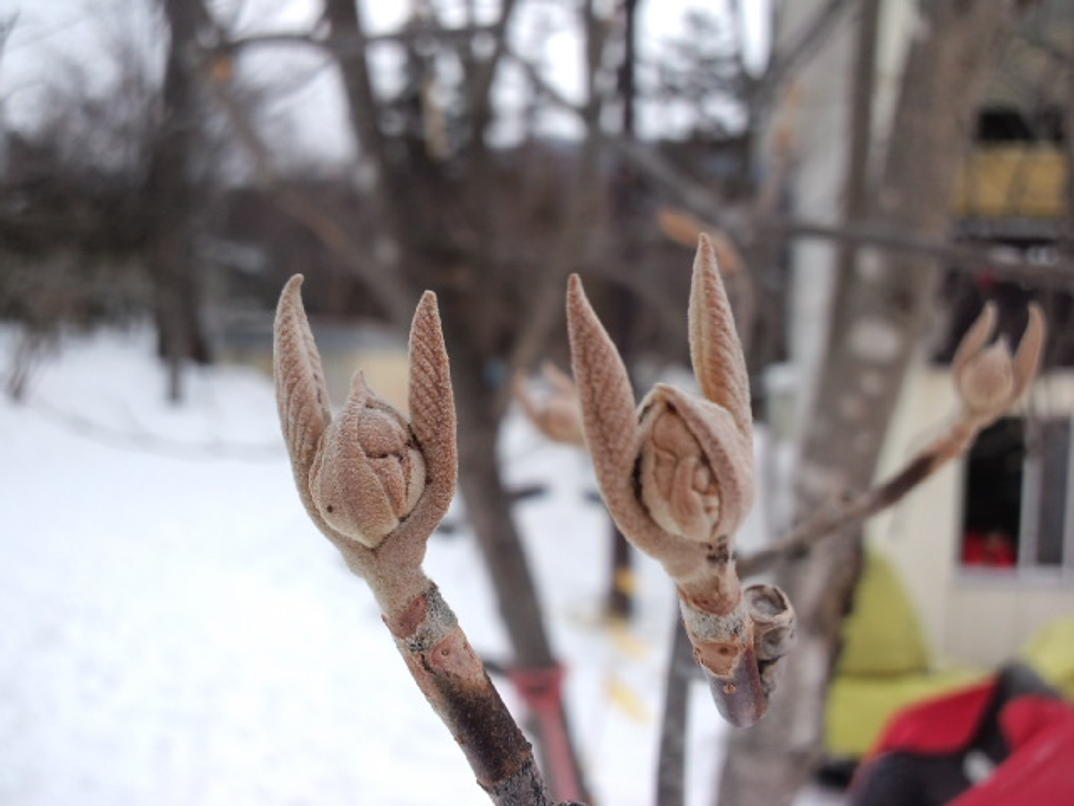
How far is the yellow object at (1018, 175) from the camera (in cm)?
255.7
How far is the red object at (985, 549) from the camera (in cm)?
295.8
